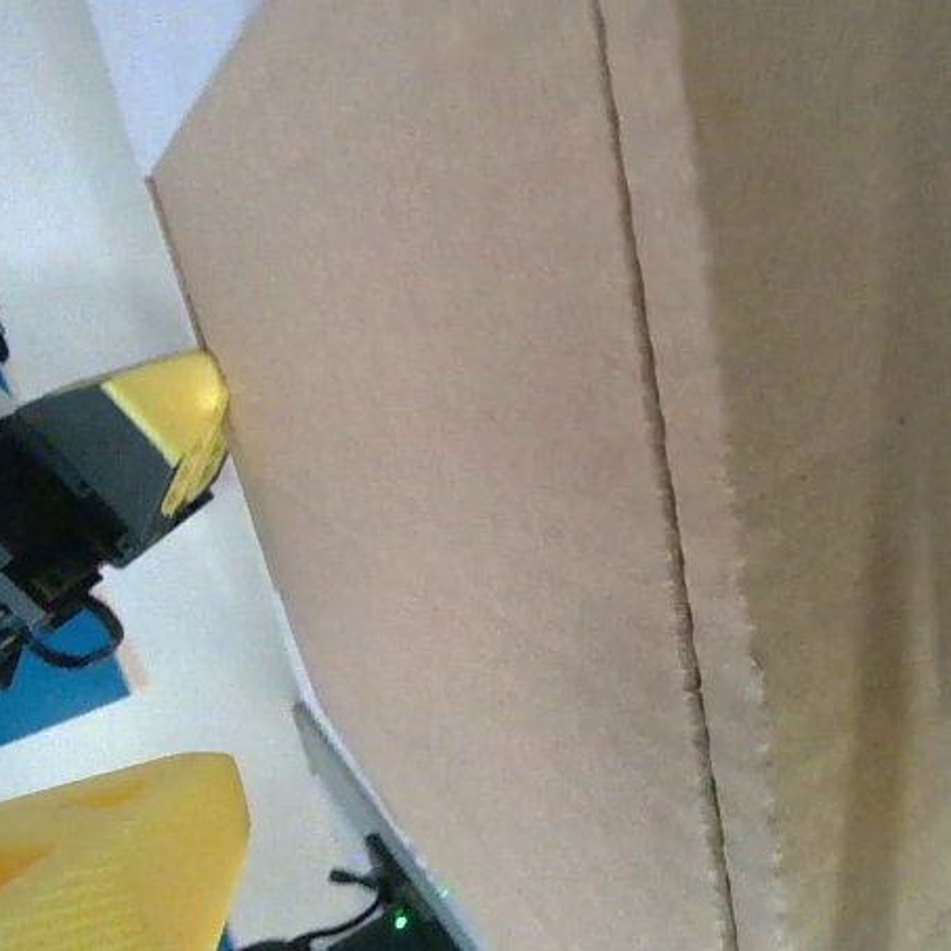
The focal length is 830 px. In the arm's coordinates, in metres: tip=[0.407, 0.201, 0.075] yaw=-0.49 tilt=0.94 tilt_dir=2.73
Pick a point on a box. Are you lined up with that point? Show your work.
Box: at (473, 458)
Spot straight below the gripper: (675, 753)
Gap right in the image ≈ -0.046 m
Gap up in the image ≈ 0.021 m
Image right, in the arm's axes = (cos(yaw), sin(yaw)) = (cos(-0.49), sin(-0.49)) = (0.882, -0.471)
Image up, in the arm's axes = (-sin(yaw), cos(yaw)) = (0.471, 0.882)
Move = gap right × image right + gap up × image up = -0.046 × (0.882, -0.471) + 0.021 × (0.471, 0.882) = (-0.031, 0.040) m
New position = tip + move = (0.407, 0.201) + (-0.031, 0.040) = (0.376, 0.241) m
Distance to move = √((-0.031)² + 0.040²) = 0.051 m
Lined up (within 0.02 m)? 0.051 ≥ 0.02, so no
